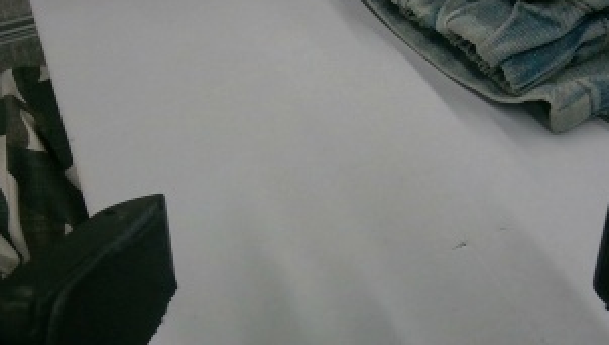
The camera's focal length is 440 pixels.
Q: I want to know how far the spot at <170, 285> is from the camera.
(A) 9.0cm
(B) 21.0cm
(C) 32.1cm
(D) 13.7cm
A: (A)
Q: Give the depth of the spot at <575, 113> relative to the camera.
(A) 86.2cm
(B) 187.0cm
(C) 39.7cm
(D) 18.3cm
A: (D)
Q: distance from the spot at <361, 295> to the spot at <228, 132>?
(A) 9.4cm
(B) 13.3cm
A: (A)
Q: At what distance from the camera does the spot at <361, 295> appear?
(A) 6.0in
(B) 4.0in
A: (A)
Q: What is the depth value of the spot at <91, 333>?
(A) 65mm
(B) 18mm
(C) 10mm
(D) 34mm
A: (A)
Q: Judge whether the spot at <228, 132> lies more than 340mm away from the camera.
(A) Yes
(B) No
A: (B)
